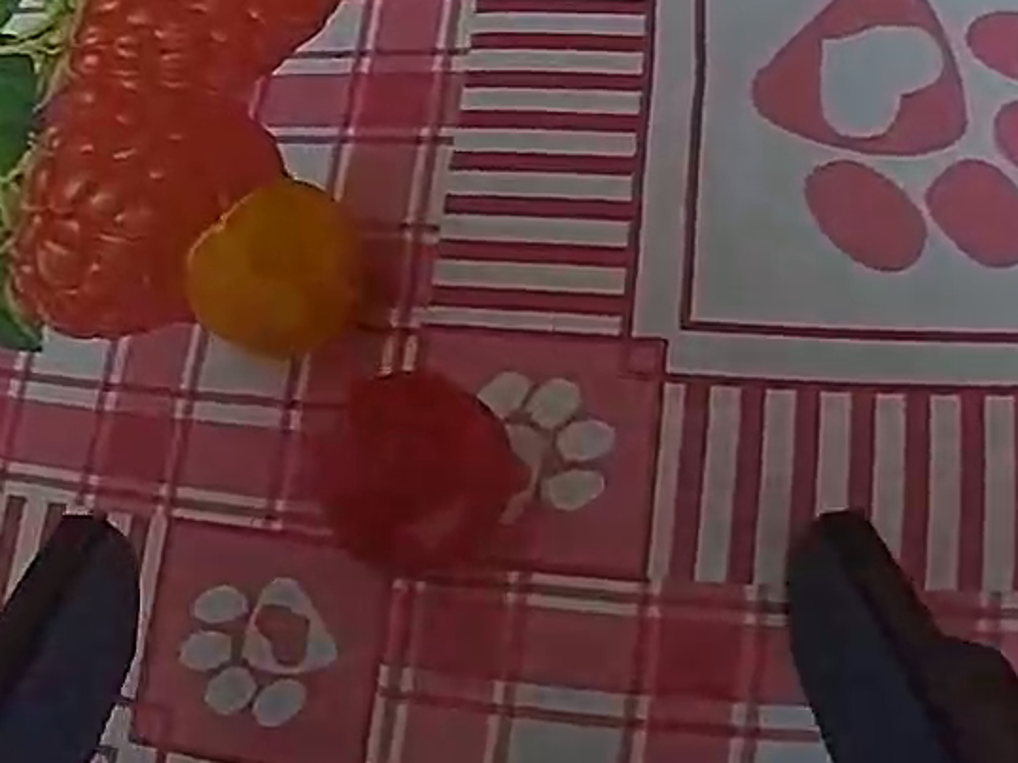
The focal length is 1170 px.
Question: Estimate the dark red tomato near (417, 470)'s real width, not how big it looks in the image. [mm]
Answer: 21 millimeters

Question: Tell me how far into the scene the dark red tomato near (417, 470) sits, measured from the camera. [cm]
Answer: 12.0 centimeters

